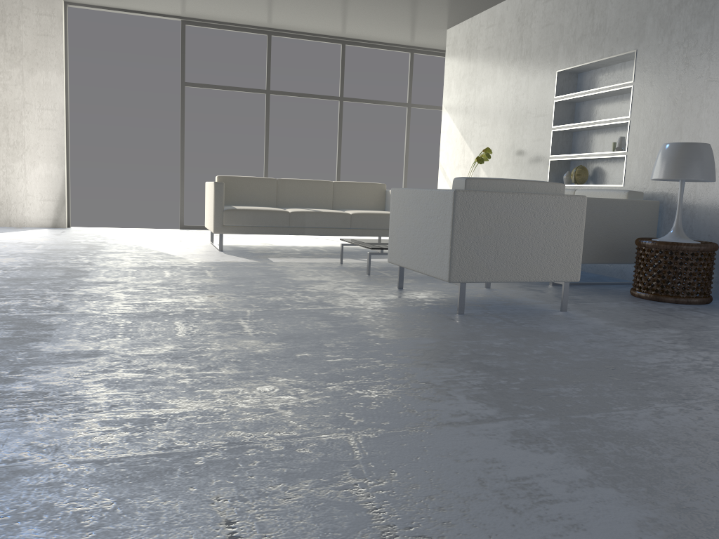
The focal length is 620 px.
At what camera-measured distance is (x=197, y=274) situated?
12.9 feet

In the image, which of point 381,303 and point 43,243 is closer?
point 381,303

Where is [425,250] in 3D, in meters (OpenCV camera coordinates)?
(0.34, -0.10, 3.18)

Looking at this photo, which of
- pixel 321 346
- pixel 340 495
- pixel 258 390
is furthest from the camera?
pixel 321 346

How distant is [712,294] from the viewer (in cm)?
391

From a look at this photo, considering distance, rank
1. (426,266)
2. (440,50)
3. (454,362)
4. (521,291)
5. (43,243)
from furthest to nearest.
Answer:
(440,50), (43,243), (521,291), (426,266), (454,362)

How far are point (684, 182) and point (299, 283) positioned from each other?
237 centimetres

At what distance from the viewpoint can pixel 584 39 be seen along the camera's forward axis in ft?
16.6

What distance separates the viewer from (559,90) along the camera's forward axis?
213 inches

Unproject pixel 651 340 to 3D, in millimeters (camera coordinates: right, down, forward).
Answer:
(1228, 296, 2615)

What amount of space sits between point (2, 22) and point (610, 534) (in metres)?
7.63

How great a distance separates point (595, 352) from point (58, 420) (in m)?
1.83

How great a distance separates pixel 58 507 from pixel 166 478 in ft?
0.64

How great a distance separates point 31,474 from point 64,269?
3.00 m

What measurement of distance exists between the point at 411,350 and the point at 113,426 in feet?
3.67

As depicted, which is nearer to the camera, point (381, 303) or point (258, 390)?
point (258, 390)

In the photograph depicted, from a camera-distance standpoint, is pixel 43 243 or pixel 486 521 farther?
pixel 43 243

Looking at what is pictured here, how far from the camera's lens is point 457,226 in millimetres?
2906

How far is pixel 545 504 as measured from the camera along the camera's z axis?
1168 mm

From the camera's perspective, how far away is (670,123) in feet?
13.9

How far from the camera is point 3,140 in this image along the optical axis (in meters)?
6.77

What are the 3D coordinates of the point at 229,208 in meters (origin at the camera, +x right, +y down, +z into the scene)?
(-1.11, -0.52, 5.33)

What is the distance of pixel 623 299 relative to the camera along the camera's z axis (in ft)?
12.1
